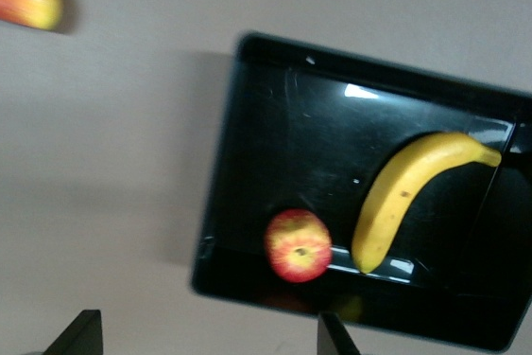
Hey, is the apple at (298, 242) within 40 centimetres of your fingertips right now? (yes/no) Answer: Yes
Relative to the gripper, where exactly is the tray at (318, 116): left/right, above/below, ahead/behind, in cm? Answer: I'd say 10.4 centimetres right, 12.3 centimetres up and 24.8 centimetres forward.
what correction lines the end effector up with the banana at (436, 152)? horizontal and vertical
Measure in cm. Answer: Needs 21.6 centimetres right and 8.4 centimetres up to point at the banana.
Along the gripper's forward direction, how far do the fingertips have left to the banana, in cm? Answer: 21.4 centimetres in the pointing direction.
